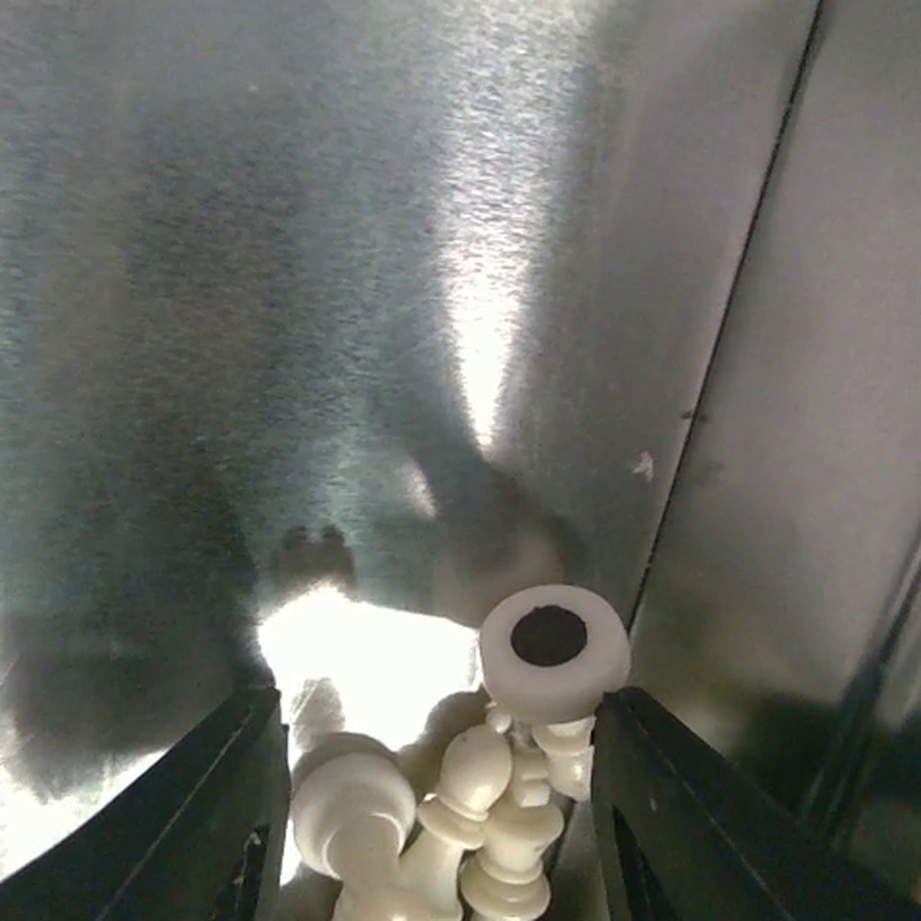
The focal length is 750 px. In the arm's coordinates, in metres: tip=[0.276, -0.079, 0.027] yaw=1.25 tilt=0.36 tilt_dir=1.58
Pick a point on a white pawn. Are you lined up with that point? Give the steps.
White pawn: at (478, 762)
Where the gripper would land: (412, 683)
Offset right in the image ≈ 0.006 m
Offset up in the image ≈ -0.009 m
Image right, in the arm's axes = (cos(yaw), sin(yaw)) = (cos(1.25), sin(1.25)) = (0.315, 0.949)
Image up, in the arm's axes = (-sin(yaw), cos(yaw)) = (-0.949, 0.315)
Move = offset right · image right + offset up · image up = 0.006 · (0.315, 0.949) + (-0.009) · (-0.949, 0.315) = (0.010, 0.003) m
Goal = tip + move = (0.276, -0.079) + (0.010, 0.003) = (0.286, -0.076) m
Distance to move = √(0.010² + 0.003²) = 0.010 m
Lined up (within 0.02 m)? 0.010 < 0.02, so yes
